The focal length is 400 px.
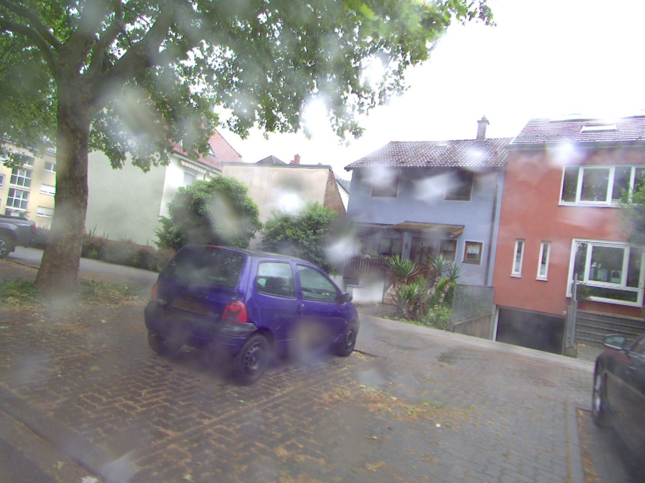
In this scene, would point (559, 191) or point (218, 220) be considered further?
point (218, 220)

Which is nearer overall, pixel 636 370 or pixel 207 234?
pixel 636 370

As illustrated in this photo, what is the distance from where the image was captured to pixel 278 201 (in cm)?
2224

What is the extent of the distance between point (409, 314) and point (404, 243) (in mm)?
8064

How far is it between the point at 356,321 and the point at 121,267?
13072mm

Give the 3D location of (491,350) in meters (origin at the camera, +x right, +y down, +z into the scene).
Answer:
(3.47, 2.16, 8.05)

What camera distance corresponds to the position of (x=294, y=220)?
17.7 m

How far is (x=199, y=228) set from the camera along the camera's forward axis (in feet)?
65.6

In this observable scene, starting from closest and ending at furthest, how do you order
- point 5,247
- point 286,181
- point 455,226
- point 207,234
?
point 5,247 → point 455,226 → point 207,234 → point 286,181

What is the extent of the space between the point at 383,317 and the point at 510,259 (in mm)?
6968

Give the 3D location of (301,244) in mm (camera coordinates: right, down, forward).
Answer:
(-914, 137, 17388)

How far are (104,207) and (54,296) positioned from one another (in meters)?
23.7

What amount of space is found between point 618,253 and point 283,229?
12.7 m

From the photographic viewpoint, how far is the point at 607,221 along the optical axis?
1395 centimetres

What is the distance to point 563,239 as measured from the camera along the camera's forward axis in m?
14.6

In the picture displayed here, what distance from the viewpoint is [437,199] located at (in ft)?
56.8

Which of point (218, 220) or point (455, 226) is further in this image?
point (218, 220)

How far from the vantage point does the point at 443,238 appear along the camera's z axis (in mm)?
16959

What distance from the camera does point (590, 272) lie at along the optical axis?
13.9m

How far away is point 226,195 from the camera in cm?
1755

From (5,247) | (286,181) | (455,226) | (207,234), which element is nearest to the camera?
(5,247)

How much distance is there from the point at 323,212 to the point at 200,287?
13.9m

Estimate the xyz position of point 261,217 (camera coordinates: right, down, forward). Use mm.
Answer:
(-3419, -1299, 22590)
